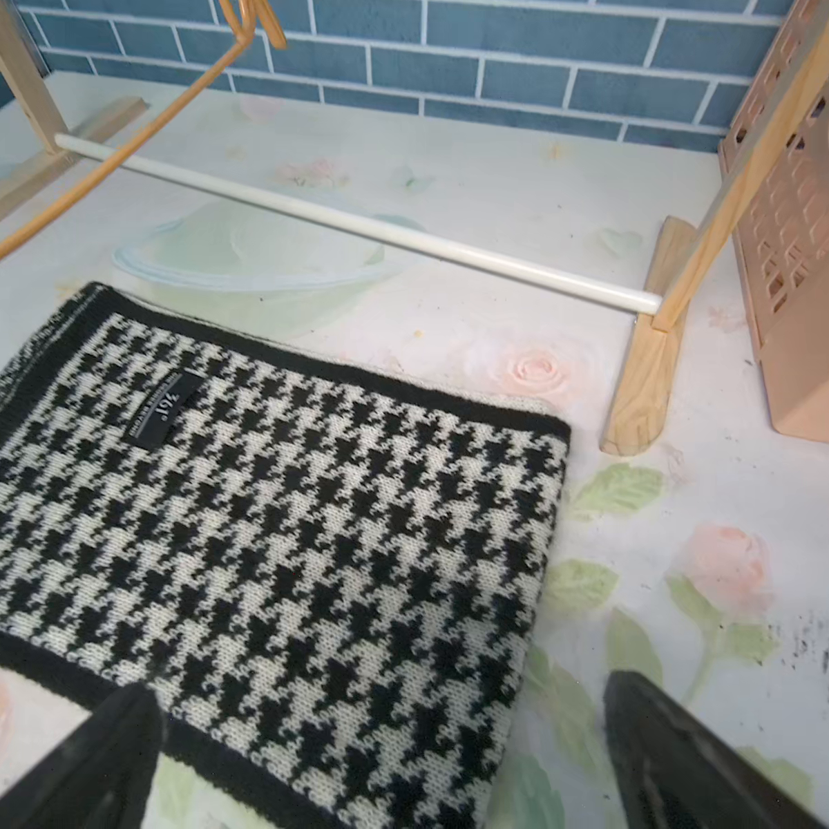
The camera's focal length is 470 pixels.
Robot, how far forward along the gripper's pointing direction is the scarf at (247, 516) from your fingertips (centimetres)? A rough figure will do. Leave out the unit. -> 15
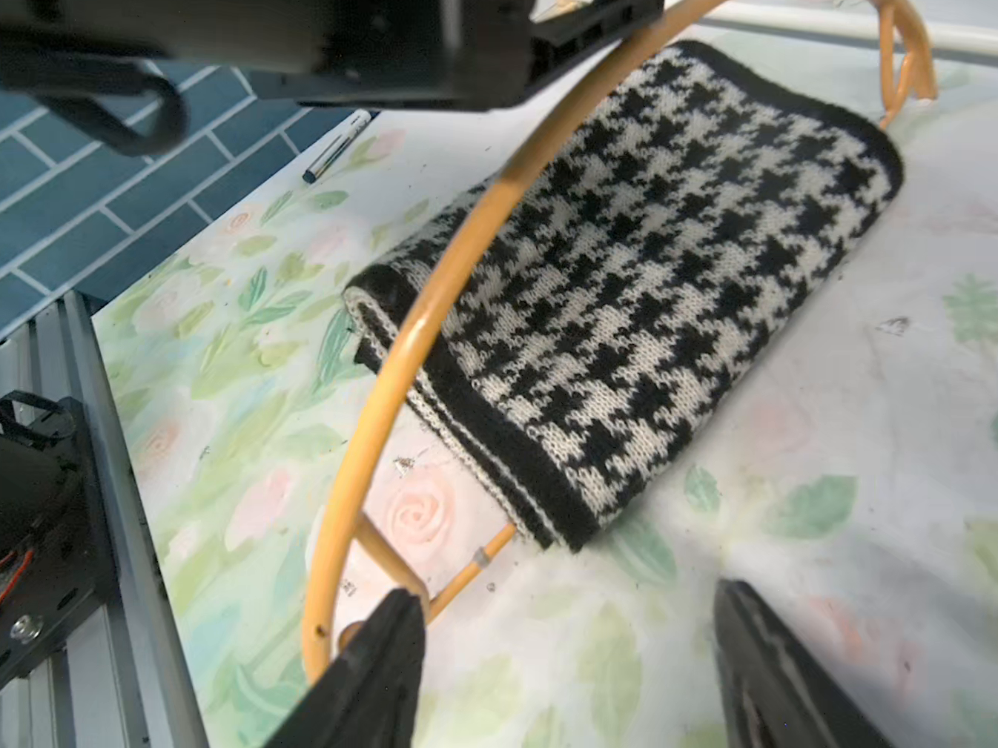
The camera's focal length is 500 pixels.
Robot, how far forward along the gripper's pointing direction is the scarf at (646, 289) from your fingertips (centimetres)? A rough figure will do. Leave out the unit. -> 12
